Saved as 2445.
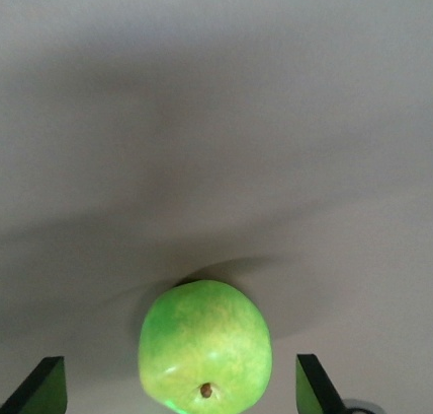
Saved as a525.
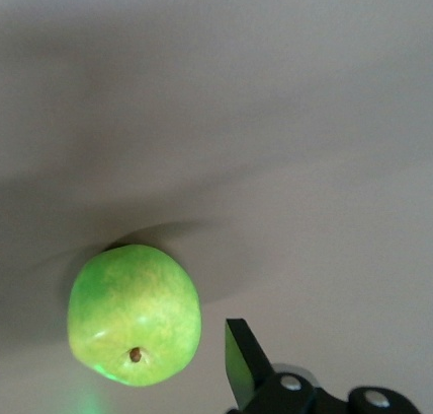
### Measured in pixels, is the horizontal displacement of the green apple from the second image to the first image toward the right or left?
right

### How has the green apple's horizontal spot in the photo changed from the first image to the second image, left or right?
left

